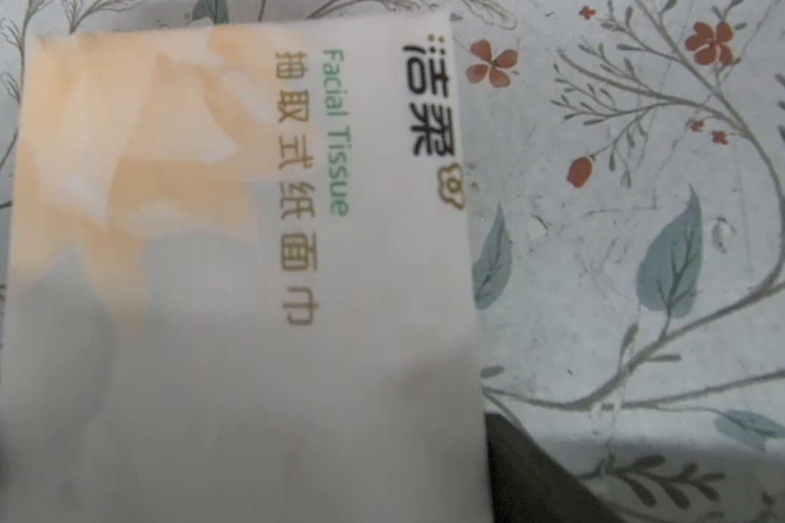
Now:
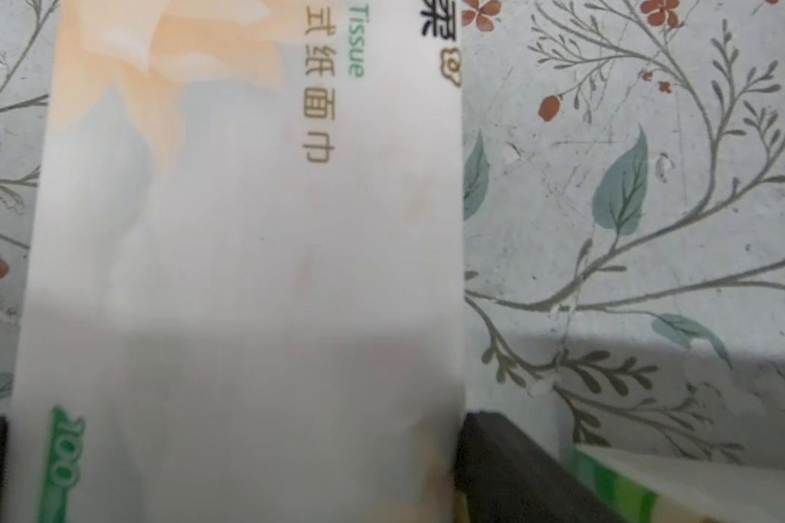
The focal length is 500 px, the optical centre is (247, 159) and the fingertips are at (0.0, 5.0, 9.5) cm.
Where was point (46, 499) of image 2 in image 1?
out of view
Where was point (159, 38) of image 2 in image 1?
[118, 187]
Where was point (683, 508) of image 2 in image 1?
out of view
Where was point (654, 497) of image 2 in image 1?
out of view
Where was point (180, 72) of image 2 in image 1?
[142, 227]
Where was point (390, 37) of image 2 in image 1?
[376, 163]
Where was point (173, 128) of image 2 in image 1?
[137, 293]
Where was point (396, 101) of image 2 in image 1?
[387, 239]
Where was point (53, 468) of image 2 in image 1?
out of view
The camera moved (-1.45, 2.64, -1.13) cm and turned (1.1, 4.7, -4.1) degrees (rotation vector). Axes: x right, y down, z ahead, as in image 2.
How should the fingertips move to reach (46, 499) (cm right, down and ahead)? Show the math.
In image 1: out of view, so can't triangulate
Estimated depth ≈ 8.8 cm
Right of the camera ≈ -3.5 cm
Down from the camera ≈ 5.6 cm
From the fingertips = (right, down, depth) − fingertips = (-3.5, 5.6, 8.8) − (0.0, 5.0, 9.5) = (-3.5, 0.6, -0.7) cm
Is that point where the fingertips would close? maybe
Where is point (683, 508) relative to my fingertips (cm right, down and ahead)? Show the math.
In image 1: out of view, so can't triangulate
Estimated depth ≈ 9.4 cm
Right of the camera ≈ 8.3 cm
Down from the camera ≈ 6.2 cm
From the fingertips = (right, down, depth) − fingertips = (8.3, 6.2, 9.4) − (0.0, 5.0, 9.5) = (8.3, 1.2, -0.1) cm
Is that point where the fingertips would close? no
